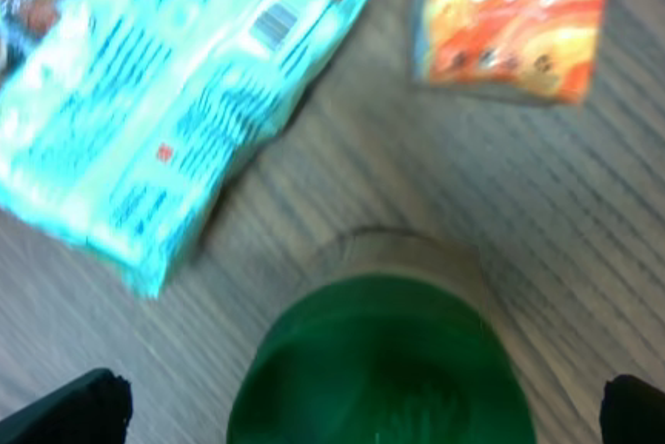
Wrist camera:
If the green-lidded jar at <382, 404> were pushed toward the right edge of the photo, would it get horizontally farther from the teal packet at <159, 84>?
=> Yes
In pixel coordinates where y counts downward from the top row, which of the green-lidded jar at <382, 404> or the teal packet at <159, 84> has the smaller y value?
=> The teal packet
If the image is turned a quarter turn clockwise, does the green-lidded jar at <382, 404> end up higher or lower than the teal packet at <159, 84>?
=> Lower
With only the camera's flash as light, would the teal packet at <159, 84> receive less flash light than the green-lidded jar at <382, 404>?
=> Yes
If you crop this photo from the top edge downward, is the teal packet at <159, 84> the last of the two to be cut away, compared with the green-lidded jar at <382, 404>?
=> No
